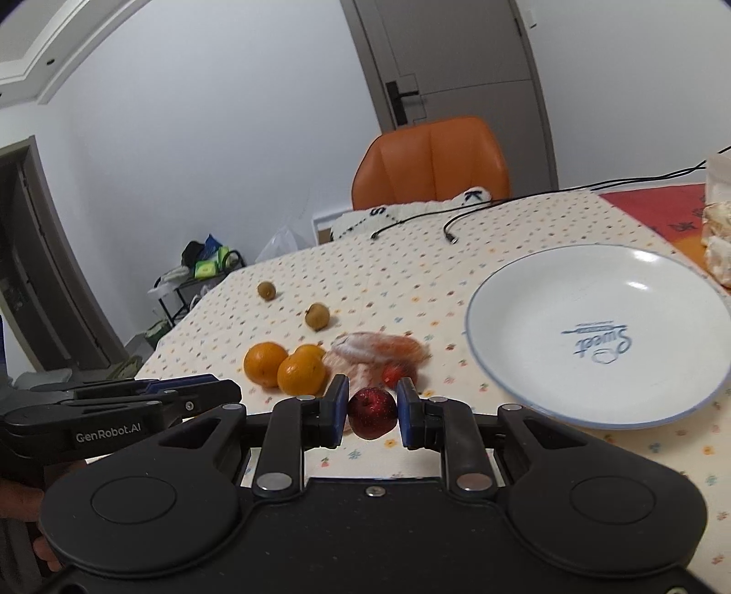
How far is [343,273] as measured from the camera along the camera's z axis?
0.48m

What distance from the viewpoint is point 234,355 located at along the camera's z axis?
36.7cm

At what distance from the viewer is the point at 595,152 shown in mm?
1120

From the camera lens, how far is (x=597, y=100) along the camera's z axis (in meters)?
0.94

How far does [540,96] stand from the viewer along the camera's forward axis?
4.659 ft

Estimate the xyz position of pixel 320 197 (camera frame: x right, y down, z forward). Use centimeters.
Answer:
(-30.3, -57.3, 181.0)

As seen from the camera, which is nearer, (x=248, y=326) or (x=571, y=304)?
(x=571, y=304)

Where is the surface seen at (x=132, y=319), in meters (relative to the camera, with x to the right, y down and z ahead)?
(-1.996, 0.145, 2.283)

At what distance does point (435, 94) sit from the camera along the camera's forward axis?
1489 mm

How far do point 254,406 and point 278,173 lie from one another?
5.669 feet

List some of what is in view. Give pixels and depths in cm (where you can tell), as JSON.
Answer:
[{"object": "red fruit", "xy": [373, 413], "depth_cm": 11.7}, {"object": "plate", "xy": [526, 383]}]

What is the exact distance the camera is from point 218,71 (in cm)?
144.1

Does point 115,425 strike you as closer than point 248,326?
Yes

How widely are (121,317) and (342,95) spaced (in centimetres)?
240.1

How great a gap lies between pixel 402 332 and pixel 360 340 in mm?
72

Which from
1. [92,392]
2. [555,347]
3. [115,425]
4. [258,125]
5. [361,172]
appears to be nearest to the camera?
[115,425]

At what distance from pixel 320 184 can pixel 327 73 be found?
0.62 metres

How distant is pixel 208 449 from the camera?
0.208 feet
